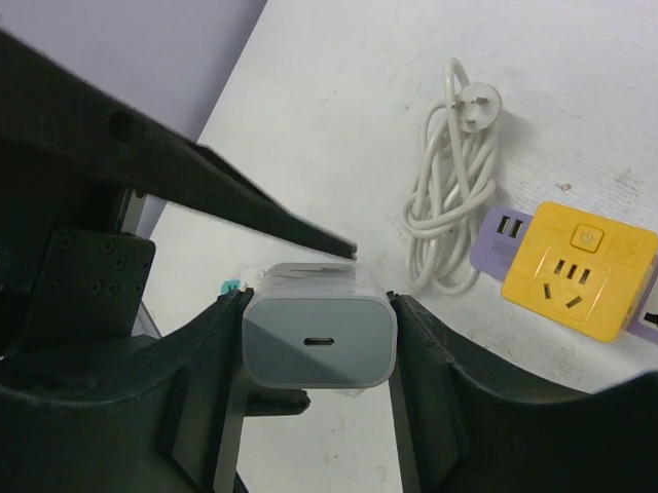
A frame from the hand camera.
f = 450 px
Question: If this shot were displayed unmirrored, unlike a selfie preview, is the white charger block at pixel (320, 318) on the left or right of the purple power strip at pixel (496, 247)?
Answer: Left.

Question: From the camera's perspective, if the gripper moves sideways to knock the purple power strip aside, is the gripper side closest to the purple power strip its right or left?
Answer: Right.

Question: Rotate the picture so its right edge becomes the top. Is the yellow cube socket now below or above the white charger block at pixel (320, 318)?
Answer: Above.

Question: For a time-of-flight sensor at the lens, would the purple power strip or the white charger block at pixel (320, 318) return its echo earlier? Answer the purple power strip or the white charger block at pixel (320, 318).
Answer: The white charger block.

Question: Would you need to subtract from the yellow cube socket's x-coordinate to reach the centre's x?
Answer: Yes.

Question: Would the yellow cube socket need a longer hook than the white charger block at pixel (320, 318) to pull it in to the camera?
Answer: Yes.

